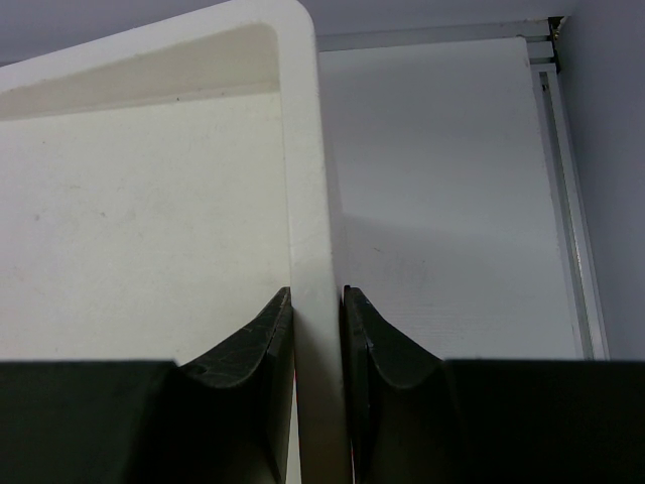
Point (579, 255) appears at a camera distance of 411 millimeters.
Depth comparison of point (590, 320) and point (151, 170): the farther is point (590, 320).
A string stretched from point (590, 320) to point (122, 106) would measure 445 millimeters.
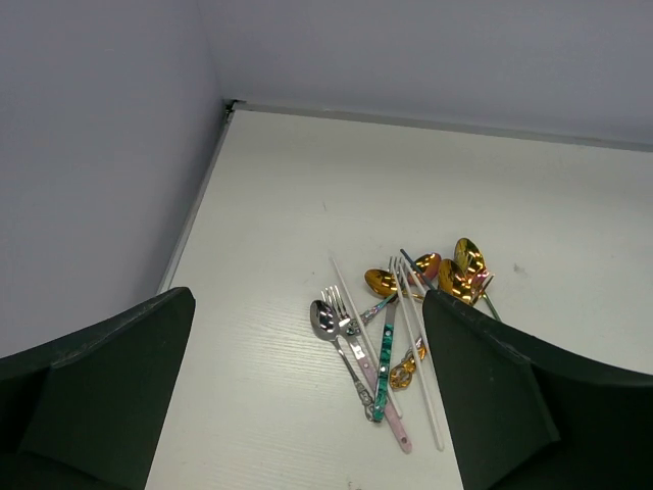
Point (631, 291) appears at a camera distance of 529 millimeters.
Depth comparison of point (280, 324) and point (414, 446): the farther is point (280, 324).
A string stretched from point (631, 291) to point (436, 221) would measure 272 millimeters.
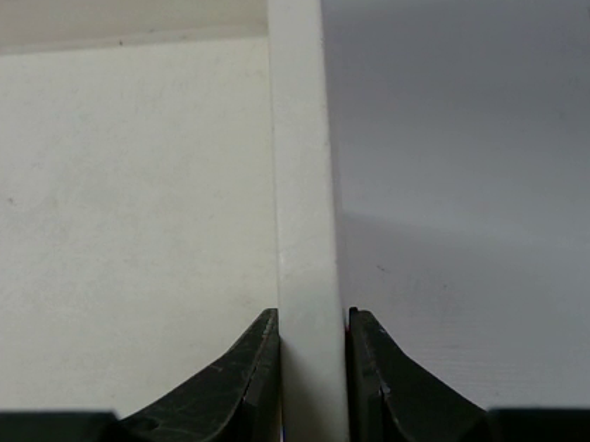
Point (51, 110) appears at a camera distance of 181 millimeters.
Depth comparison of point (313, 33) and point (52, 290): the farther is point (52, 290).
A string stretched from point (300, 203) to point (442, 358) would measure 289 millimeters.
